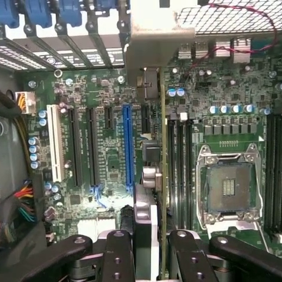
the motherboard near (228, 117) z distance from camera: 26.7 cm
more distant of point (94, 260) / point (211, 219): point (211, 219)
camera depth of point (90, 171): 26.3 cm
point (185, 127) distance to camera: 26.3 cm
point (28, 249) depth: 21.4 cm
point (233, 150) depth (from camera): 27.1 cm
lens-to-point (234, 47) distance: 23.1 cm
